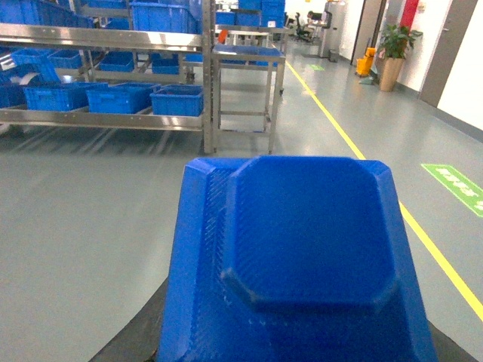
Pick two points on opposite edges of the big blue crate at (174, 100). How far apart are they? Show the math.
Real size ~ 36.2 cm
Edge pixels: (152, 100), (203, 100)
Size in the image = 203 - 152 = 51 px
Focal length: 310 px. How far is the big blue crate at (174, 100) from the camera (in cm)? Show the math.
Distance from the camera = focal length * real size / size in the image = 310 * 36.2 / 51 = 220.0 cm
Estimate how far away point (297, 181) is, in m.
0.066
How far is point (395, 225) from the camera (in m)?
0.064
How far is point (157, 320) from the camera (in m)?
0.070
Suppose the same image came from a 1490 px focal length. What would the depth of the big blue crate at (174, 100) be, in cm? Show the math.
Distance from the camera = focal length * real size / size in the image = 1490 * 36.2 / 51 = 1057.6 cm
